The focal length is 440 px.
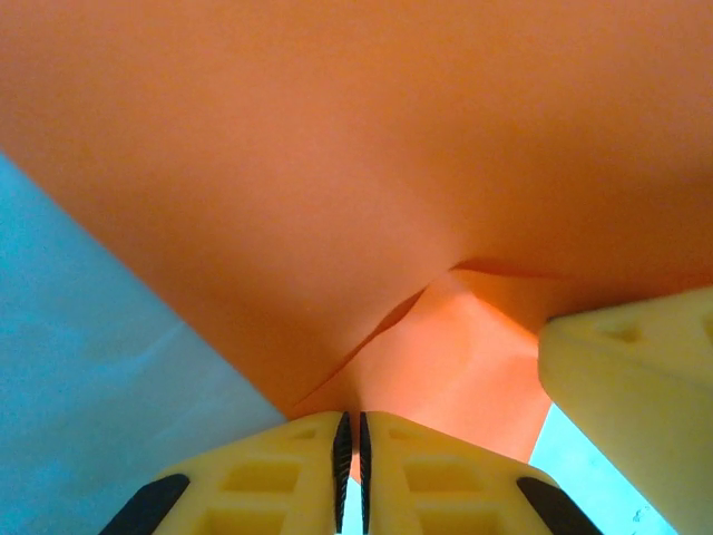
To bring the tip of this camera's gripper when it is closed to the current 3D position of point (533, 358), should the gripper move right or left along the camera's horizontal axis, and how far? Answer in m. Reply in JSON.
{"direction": "right", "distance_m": 0.043}

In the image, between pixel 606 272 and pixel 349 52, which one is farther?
pixel 606 272

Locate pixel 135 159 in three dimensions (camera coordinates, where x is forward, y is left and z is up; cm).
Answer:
(6.1, 3.0, 1.5)

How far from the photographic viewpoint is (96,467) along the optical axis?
7.3 cm

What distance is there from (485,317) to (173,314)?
0.205 feet

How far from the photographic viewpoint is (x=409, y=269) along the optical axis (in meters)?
0.08

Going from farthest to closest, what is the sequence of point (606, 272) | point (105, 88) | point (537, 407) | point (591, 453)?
point (591, 453) → point (537, 407) → point (606, 272) → point (105, 88)

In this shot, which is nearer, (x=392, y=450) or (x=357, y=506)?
(x=392, y=450)

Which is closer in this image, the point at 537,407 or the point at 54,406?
the point at 54,406

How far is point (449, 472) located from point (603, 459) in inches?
4.33

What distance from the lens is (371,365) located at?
3.49 inches

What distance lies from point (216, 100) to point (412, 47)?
1.26 inches

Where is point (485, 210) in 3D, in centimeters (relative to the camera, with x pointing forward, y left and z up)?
(8.5, -2.6, 1.2)

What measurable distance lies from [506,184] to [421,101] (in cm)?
2.4

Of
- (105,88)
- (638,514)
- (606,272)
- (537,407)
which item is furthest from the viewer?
(638,514)

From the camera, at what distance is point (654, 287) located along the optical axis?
0.09 metres

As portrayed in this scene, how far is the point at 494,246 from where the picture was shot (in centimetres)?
8.9

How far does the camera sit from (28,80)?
0.175ft

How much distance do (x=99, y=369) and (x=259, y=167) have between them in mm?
41

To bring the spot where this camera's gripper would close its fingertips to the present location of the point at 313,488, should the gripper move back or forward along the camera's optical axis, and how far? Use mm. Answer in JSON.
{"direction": "back", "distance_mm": 33}

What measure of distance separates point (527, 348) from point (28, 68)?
0.339 ft

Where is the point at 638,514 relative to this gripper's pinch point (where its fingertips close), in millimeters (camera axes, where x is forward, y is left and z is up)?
(77, -114, -62)

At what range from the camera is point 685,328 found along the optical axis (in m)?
0.06

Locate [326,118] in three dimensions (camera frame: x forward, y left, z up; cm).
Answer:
(6.8, 0.3, 2.4)

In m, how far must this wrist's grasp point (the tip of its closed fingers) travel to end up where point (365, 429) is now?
0.02

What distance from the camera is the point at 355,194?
0.07 m

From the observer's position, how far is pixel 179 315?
72mm
